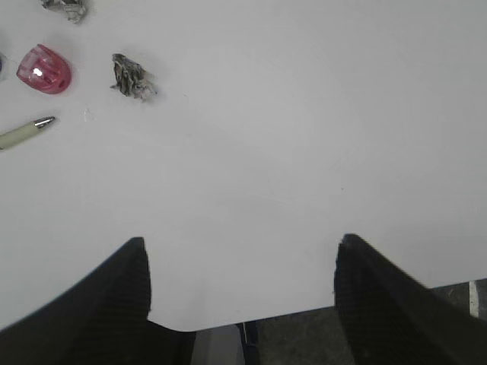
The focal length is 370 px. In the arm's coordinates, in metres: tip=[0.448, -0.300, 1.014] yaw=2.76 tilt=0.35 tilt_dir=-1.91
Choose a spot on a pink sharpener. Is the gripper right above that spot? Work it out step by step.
Pink sharpener: pixel (42, 70)
Going straight down, the gripper lands at: (239, 177)
Error right in the picture ≈ -0.175 m
Error up in the picture ≈ 0.096 m
Picture right, in the arm's axes = (cos(yaw), sin(yaw)) = (cos(2.76), sin(2.76)) = (-0.928, 0.372)
Picture up, in the arm's axes = (-sin(yaw), cos(yaw)) = (-0.372, -0.928)
Move = error right * picture right + error up * picture up = -0.175 * (-0.928, 0.372) + 0.096 * (-0.372, -0.928) = (0.127, -0.154) m
Target = tip + move = (0.448, -0.300) + (0.127, -0.154) = (0.575, -0.454) m
Length of the move = sqrt(0.127^2 + (-0.154)^2) = 0.200 m
Lined up (within 0.02 m)? 0.200 >= 0.02, so no
